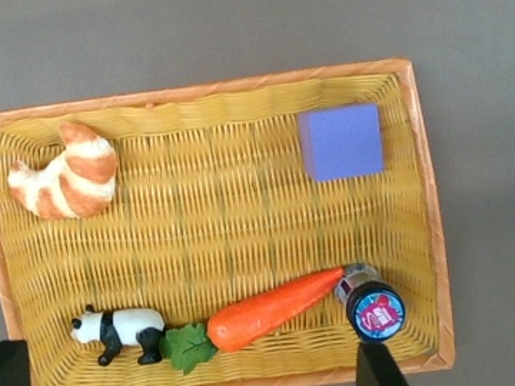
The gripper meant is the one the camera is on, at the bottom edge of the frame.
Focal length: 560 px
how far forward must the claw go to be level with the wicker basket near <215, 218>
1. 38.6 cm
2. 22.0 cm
1
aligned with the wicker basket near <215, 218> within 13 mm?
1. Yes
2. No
2
